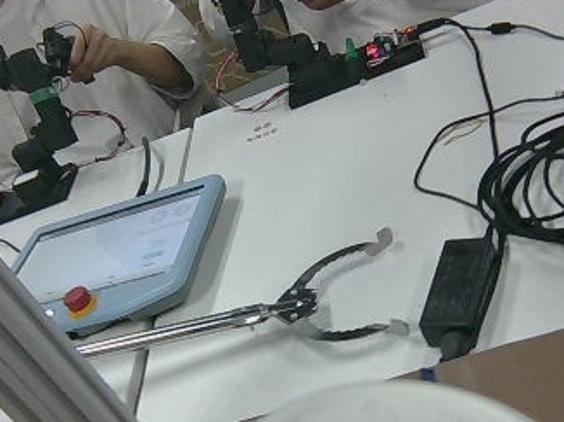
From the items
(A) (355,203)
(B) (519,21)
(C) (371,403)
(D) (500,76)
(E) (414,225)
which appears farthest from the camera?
(B) (519,21)

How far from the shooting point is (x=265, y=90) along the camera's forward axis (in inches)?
47.31

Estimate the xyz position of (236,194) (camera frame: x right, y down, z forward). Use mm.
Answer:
(-57, -20, 1015)

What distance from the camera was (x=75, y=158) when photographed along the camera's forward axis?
1274 mm

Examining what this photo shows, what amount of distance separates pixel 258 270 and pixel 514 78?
38.1 cm

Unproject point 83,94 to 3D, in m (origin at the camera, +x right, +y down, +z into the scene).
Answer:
(-0.332, -0.195, 1.382)

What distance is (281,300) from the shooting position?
2.576 ft

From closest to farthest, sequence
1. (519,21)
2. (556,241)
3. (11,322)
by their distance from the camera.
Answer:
(11,322), (556,241), (519,21)

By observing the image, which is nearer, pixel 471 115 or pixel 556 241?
pixel 556 241

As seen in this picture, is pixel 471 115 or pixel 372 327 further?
pixel 471 115

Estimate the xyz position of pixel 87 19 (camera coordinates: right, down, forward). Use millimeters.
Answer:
(-352, -345, 1498)

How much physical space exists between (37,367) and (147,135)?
0.903m

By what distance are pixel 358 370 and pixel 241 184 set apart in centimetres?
39.1

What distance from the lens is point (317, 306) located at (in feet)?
2.576

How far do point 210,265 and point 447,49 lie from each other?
0.436 m

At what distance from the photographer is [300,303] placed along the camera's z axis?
769 millimetres

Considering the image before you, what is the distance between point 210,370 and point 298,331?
9.8cm

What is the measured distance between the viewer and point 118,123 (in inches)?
49.49

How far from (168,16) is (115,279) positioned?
815 millimetres

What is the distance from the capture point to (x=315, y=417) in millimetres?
122

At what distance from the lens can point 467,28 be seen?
1.084 m

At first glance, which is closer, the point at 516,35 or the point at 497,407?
the point at 497,407

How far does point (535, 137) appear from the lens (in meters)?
0.842
